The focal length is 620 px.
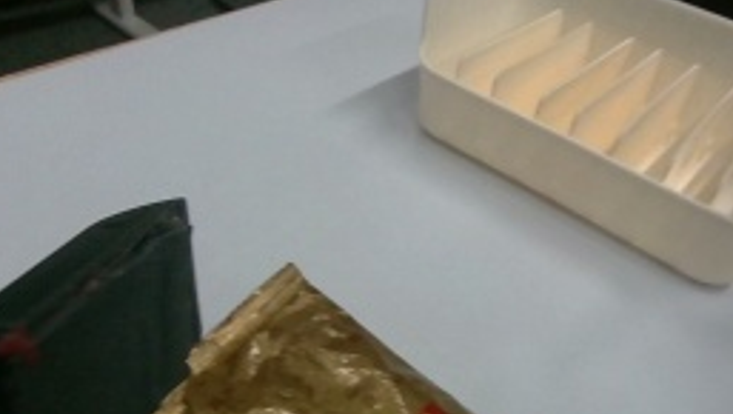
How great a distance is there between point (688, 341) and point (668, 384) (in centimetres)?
3.2

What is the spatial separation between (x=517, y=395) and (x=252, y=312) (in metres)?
0.114

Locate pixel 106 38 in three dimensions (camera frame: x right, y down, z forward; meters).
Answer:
(-0.702, -0.460, 1.752)

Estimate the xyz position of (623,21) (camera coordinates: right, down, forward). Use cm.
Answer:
(17.2, -12.4, 39.6)

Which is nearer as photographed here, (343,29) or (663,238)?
(663,238)

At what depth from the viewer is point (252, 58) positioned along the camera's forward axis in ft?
1.495

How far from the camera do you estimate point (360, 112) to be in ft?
1.345

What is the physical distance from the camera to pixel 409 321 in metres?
0.279

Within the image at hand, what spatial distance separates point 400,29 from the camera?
519mm

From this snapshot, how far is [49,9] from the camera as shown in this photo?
1.844 metres

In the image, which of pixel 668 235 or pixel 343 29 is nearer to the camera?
pixel 668 235

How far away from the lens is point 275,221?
323mm

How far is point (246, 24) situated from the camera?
0.496m

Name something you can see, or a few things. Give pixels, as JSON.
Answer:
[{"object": "tray", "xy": [637, 104]}]

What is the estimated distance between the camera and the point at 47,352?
63 millimetres

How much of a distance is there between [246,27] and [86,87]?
0.448 ft

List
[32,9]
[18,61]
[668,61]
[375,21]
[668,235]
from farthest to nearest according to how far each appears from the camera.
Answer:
[32,9] → [18,61] → [375,21] → [668,61] → [668,235]
